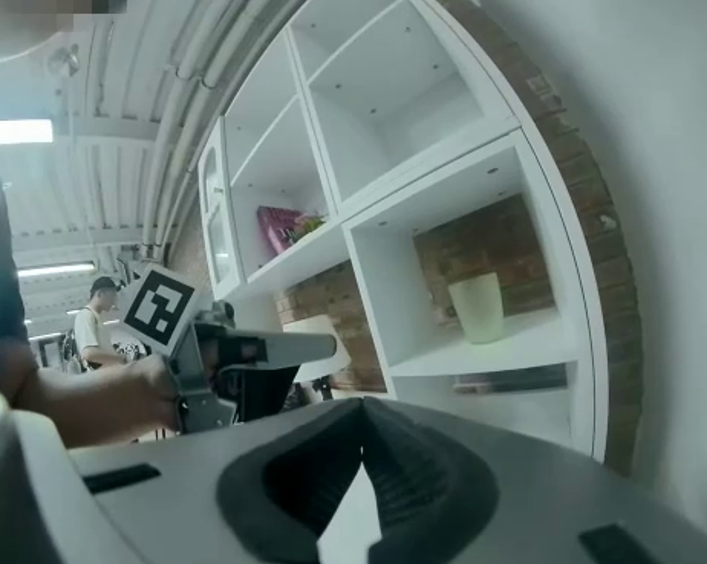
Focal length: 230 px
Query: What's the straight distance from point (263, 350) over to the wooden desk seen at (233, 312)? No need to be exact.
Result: I can't answer that: there isn't a wooden desk in the photo.
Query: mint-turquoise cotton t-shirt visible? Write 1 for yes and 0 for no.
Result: 0
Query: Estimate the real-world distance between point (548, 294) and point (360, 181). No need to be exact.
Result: 474 millimetres
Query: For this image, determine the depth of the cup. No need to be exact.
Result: 301 millimetres
